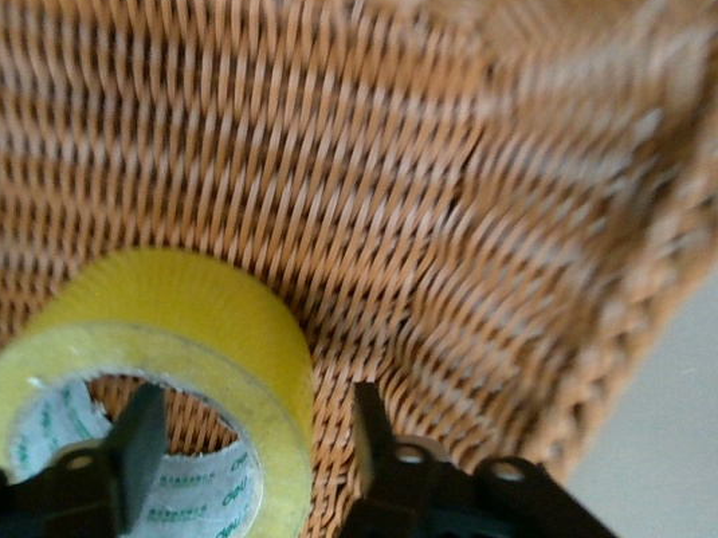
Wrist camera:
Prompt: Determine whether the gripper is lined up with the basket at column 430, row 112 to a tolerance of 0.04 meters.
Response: no

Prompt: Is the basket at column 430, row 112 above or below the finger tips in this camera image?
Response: above

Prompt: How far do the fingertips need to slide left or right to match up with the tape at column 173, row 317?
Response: left: 0.021 meters

